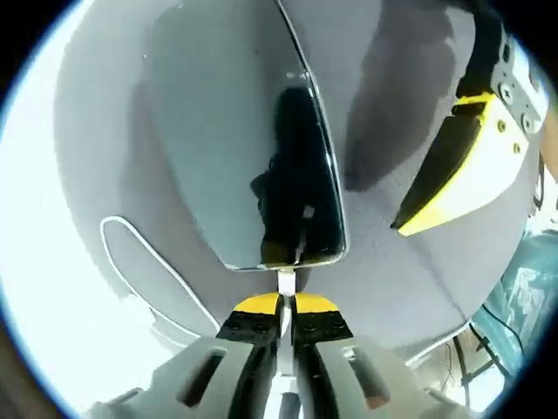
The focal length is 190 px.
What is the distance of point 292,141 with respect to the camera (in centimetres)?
6.9

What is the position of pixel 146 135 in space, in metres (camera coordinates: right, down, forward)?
(-0.083, -0.045, 0.083)

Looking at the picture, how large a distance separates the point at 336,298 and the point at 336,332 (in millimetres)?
55

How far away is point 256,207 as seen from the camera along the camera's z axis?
0.085 m

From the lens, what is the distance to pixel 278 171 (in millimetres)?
76

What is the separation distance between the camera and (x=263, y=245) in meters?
0.094

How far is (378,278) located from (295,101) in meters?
0.109

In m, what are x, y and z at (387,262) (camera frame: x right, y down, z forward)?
(0.063, 0.031, 0.094)

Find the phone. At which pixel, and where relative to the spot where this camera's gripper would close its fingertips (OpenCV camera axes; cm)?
(253, 148), offset (-1.0, -7.6, -5.1)

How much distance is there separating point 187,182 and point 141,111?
0.059 m

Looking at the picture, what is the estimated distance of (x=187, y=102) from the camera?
6.8 cm

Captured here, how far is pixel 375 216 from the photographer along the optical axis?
0.273 ft

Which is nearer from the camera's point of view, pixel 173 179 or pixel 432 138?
pixel 432 138

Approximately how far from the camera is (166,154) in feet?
0.278

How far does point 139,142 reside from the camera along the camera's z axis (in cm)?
8.5

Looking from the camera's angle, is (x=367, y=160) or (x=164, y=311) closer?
(x=367, y=160)

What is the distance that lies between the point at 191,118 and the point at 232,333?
0.315ft
